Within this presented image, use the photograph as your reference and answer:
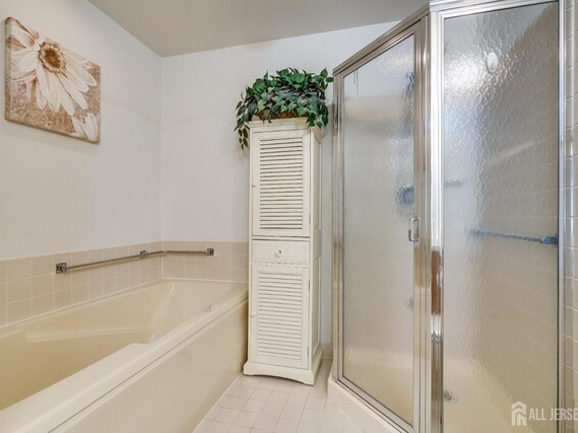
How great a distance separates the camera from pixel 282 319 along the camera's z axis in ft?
5.66

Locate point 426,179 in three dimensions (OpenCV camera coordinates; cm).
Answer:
(57, -15, 110)

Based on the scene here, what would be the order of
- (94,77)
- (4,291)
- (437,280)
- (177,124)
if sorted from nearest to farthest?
(437,280), (4,291), (94,77), (177,124)

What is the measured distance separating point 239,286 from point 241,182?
832 mm

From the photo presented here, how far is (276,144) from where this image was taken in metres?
1.73

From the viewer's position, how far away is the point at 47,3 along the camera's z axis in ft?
4.83

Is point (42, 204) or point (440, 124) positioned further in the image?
point (42, 204)

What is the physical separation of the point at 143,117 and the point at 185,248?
1.12 m

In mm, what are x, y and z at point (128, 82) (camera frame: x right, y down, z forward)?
(-1198, -1003, 2017)

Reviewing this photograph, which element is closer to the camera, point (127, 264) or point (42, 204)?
point (42, 204)

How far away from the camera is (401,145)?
1.25m

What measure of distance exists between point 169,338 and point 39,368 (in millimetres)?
686

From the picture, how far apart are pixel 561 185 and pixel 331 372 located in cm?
146

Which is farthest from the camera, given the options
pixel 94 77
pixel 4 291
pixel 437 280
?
pixel 94 77

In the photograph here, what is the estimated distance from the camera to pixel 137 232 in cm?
209

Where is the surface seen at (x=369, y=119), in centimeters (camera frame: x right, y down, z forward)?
(44, -53, 145)

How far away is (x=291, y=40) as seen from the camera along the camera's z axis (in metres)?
2.08

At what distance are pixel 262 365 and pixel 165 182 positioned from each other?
1.68m

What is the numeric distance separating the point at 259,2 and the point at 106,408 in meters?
2.21

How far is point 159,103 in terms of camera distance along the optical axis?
2335 mm

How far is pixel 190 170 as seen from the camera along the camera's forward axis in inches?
90.6

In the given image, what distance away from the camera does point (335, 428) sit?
134cm

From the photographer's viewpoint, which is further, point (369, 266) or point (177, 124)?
point (177, 124)
